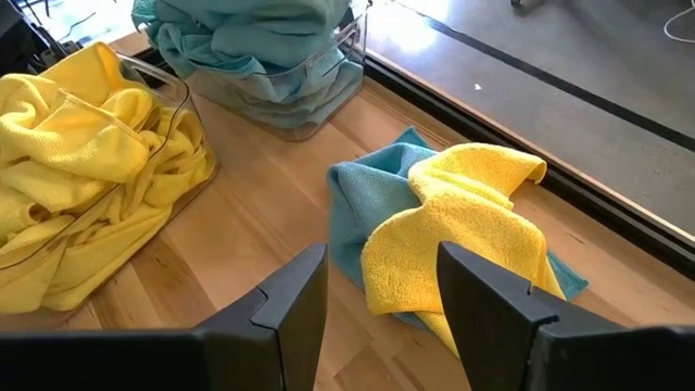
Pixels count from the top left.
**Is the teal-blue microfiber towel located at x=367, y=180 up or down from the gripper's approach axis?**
You'd move down.

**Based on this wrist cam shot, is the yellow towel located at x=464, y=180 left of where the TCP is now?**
no

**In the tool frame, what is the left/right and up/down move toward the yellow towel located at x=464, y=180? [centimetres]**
Go 8.2 centimetres right and 3.7 centimetres down.

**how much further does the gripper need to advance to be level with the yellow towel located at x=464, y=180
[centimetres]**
Around 18.6 centimetres to go.

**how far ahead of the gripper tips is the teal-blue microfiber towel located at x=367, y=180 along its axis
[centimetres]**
Something like 20.0 centimetres.

